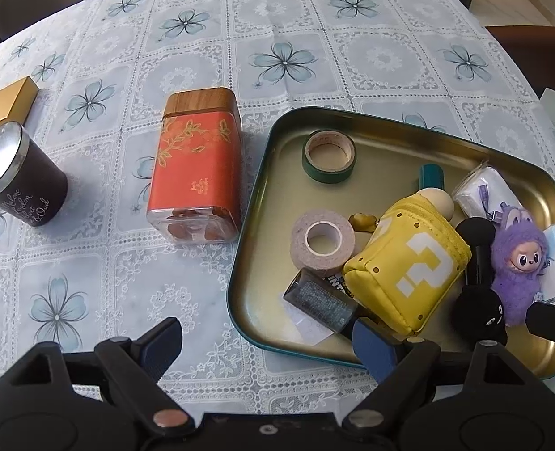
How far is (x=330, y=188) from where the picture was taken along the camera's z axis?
0.941ft

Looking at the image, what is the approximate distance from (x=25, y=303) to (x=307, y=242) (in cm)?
28.6

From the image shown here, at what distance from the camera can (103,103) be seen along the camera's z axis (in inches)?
13.93

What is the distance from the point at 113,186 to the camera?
0.30 meters

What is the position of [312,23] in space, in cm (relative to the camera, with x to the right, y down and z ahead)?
(4.8, -27.2, 38.9)

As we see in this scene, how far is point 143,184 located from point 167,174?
8.6cm

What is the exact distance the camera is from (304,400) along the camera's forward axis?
0.23m

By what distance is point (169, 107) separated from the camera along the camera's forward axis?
0.854ft

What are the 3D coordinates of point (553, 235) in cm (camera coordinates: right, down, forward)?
(23.5, 0.4, 21.1)

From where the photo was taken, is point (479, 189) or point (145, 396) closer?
point (145, 396)

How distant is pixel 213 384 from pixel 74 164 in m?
0.28

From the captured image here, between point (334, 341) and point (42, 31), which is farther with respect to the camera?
point (42, 31)

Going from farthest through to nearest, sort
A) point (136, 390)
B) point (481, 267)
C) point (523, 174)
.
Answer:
1. point (523, 174)
2. point (481, 267)
3. point (136, 390)

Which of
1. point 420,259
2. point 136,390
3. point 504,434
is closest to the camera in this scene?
point 504,434

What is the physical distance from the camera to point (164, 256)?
0.900ft

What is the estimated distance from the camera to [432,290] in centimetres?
19.0

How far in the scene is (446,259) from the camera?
0.19 meters

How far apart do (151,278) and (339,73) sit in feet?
0.96

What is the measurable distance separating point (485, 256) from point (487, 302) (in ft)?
0.13

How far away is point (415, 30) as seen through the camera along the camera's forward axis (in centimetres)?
38.3

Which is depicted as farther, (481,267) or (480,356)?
(481,267)

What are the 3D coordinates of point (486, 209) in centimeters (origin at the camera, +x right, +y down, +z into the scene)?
(17.9, -1.6, 24.6)

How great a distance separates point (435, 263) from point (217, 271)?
16.6 cm
